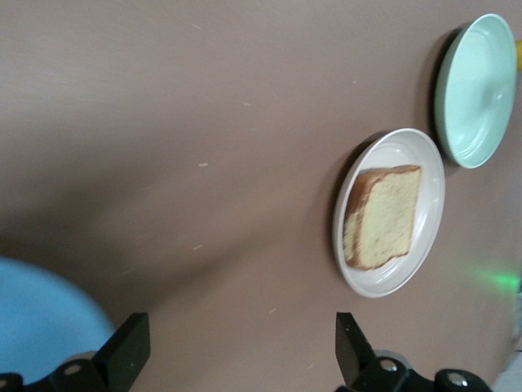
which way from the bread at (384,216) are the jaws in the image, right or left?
left
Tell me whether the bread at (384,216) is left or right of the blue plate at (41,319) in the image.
right
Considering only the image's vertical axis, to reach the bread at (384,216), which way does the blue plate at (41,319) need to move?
up
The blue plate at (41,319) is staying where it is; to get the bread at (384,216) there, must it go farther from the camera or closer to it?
closer
